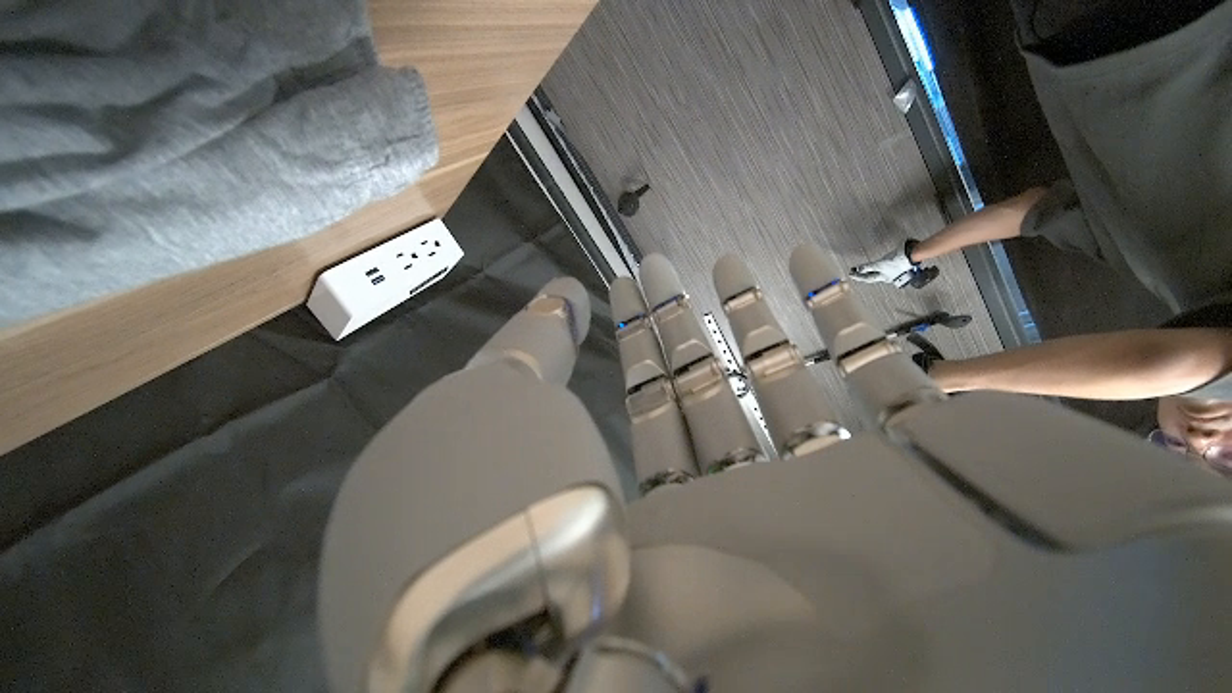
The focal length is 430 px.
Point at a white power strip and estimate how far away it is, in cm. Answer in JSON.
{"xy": [366, 285], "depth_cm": 38.8}
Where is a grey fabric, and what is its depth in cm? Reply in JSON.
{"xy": [212, 124], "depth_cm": 12.1}
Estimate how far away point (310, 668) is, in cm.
33.7
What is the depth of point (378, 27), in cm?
18.2
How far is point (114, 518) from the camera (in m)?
0.297
